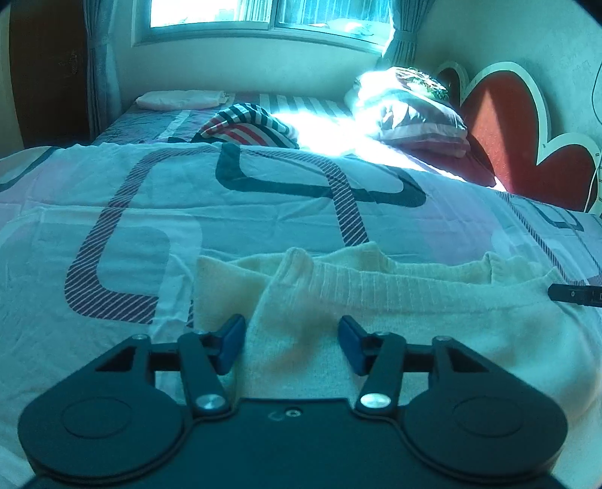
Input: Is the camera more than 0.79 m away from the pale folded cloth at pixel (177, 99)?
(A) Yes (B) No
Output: A
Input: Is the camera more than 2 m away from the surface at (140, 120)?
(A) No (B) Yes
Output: A
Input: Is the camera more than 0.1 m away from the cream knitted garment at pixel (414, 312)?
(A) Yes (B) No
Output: A
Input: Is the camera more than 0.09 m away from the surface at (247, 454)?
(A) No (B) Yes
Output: A
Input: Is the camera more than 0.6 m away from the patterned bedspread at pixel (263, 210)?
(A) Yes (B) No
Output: B
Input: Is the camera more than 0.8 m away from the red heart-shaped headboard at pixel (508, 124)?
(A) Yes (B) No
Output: A
